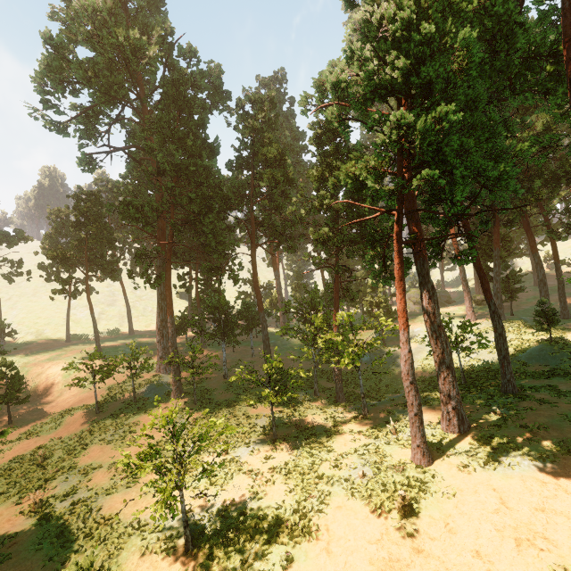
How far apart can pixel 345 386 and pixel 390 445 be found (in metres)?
13.1

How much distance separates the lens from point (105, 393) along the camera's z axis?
3042 cm

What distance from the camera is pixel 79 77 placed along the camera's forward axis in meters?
27.2

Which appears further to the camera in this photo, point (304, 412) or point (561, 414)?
point (304, 412)

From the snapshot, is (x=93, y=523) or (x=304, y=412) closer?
(x=93, y=523)

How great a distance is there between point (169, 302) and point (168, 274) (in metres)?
2.75

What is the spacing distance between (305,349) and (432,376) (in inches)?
503

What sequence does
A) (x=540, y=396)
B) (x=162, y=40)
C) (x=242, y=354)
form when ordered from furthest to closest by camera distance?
(x=242, y=354)
(x=162, y=40)
(x=540, y=396)

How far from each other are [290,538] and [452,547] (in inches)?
213

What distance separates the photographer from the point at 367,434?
54.9 feet

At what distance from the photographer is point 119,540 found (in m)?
11.5

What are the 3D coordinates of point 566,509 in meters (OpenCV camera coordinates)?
(9.21, 7.34, 9.34)

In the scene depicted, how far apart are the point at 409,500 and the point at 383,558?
103 inches

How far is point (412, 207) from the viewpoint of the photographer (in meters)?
16.0

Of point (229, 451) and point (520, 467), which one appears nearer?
point (520, 467)

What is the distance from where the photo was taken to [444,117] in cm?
958

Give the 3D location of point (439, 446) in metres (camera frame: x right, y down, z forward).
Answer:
(7.55, 7.90, 14.01)

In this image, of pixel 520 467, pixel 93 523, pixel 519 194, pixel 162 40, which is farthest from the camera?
pixel 162 40

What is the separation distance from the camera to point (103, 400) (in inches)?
1094

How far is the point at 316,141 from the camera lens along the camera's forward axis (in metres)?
23.2

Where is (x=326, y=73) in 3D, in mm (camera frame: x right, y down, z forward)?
(1698, -8866, 11945)

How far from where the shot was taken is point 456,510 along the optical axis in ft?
34.1

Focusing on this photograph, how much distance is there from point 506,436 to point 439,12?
1878 cm
